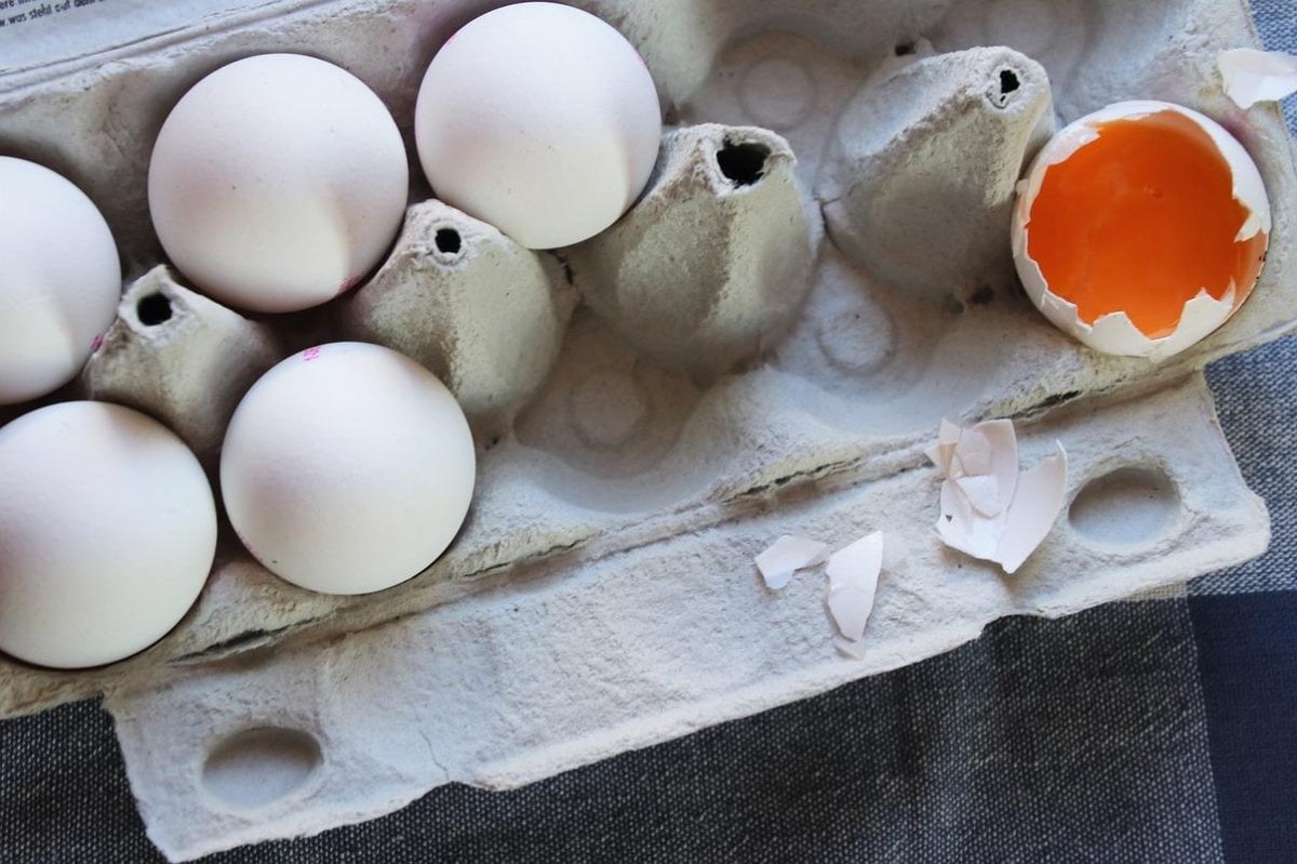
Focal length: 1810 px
What is the longest dimension of the carton ventilation hole at [261, 766]? No need to be exact.
Answer:
Maybe 21 mm.
check: width of the broken eggshell half < 18 mm? Reply YES or NO.
Answer:
NO
What's the camera depth reading for the carton ventilation hole at [261, 766]? No need to be exact.
Answer:
It's roughly 315 mm from the lens.
